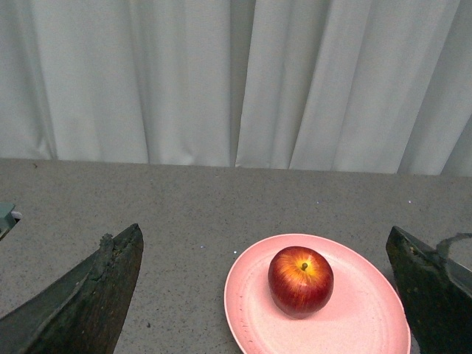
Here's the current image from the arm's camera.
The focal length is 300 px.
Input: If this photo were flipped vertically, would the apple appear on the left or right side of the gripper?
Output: right
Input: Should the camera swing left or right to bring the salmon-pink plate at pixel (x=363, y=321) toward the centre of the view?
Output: right
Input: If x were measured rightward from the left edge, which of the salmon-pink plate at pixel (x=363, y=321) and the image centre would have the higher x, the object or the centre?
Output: the object
